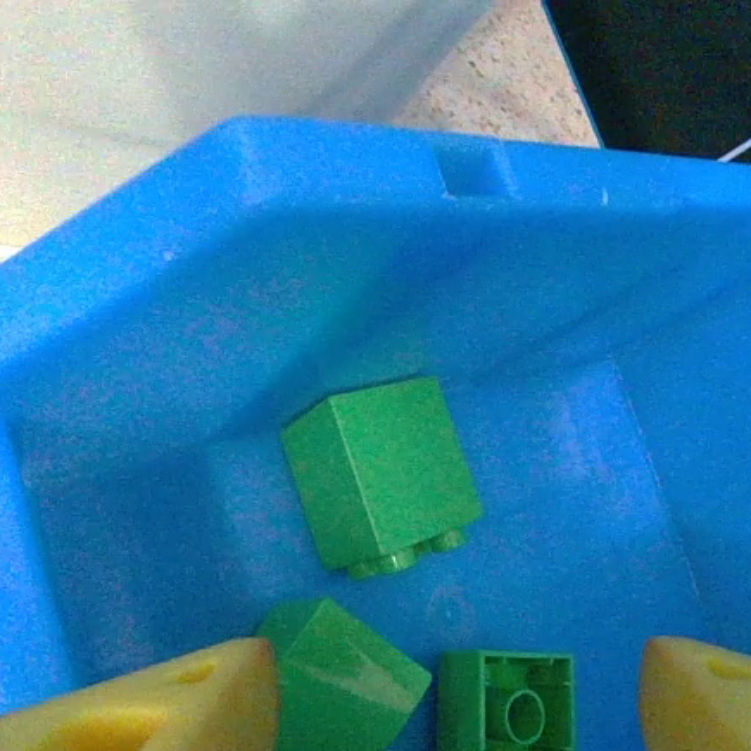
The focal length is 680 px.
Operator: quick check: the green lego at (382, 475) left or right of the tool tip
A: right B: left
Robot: B: left
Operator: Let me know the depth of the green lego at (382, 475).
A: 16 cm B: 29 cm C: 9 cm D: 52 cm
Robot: A: 16 cm
